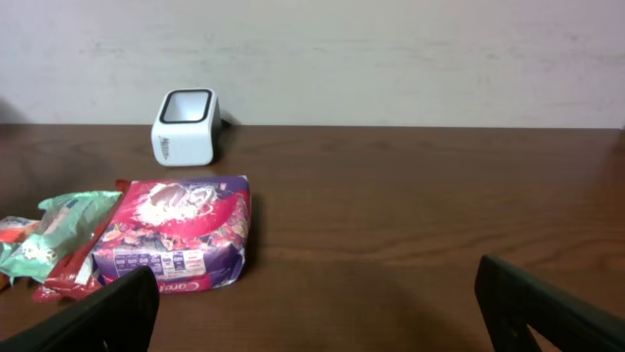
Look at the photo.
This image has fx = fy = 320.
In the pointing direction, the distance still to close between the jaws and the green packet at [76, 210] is 0.21 m.
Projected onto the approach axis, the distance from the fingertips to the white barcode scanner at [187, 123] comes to 0.38 m.
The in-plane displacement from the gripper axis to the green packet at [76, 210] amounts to 0.25 m left and 0.10 m down.
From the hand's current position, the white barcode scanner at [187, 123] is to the left.
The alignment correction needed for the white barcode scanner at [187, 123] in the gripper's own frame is 0.18 m left and 0.05 m down.
